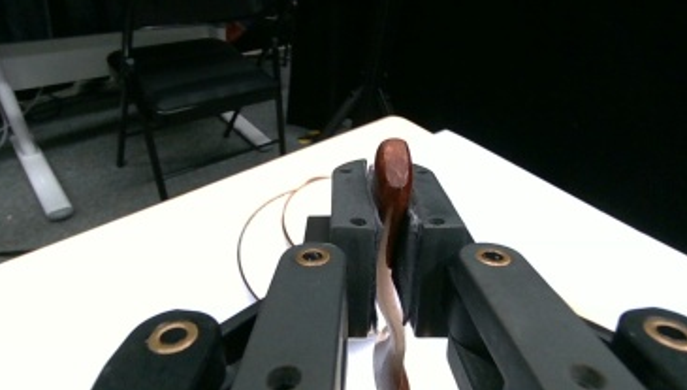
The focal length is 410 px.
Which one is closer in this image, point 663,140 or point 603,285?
point 603,285

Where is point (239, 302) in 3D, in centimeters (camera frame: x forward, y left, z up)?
(35.3, 8.9, -9.2)

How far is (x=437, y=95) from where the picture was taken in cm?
127.8

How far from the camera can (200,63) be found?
4.014ft

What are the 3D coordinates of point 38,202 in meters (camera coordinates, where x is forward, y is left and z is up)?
(1.276, 0.945, -0.023)

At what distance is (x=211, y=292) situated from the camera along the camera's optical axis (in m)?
0.357

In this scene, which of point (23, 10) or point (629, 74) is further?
point (23, 10)

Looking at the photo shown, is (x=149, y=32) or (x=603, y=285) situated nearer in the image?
(x=603, y=285)

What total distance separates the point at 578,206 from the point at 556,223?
0.062m

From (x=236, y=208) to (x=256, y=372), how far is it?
441 mm

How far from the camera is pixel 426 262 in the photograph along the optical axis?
0.082 meters

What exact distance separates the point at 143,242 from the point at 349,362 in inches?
9.58

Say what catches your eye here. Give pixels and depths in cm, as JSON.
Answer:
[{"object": "spoon", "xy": [390, 183], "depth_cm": 8.9}]

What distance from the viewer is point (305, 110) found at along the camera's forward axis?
167.5cm

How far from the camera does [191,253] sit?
390 mm

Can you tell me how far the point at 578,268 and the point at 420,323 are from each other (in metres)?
0.431

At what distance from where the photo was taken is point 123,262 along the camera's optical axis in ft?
1.297

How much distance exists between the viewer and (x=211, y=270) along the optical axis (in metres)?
0.376
